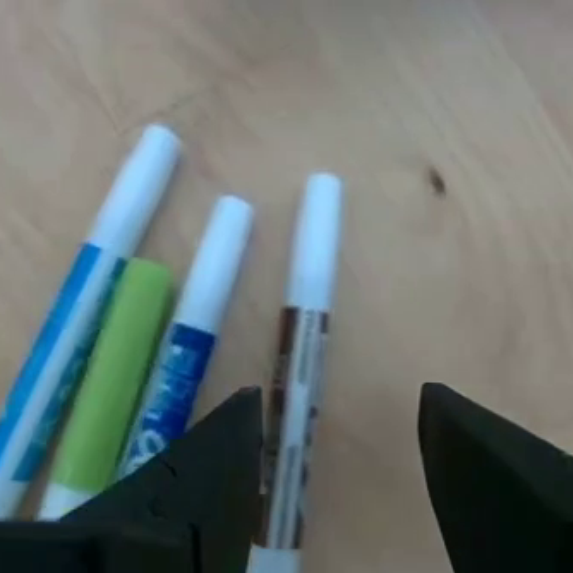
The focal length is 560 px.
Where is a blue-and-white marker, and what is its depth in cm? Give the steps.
Position in the image: (14, 446)
Endpoints: (47, 317), (93, 340)
Apparent span = √((93 − 47)² + (340 − 317)²) = 51 px
Physical span ≈ 1.0 cm
Depth = focal length × physical span ÷ apparent span = 560 × 1.0 ÷ 51 = 11.0 cm
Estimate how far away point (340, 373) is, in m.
0.125
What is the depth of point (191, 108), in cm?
12.9
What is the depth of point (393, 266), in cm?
12.9
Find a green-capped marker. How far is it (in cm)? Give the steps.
Position in the image: (102, 414)
Endpoints: (81, 385), (137, 403)
Apparent span = √((137 − 81)² + (403 − 385)²) = 59 px
Physical span ≈ 1.2 cm
Depth = focal length × physical span ÷ apparent span = 560 × 1.2 ÷ 59 = 11.4 cm
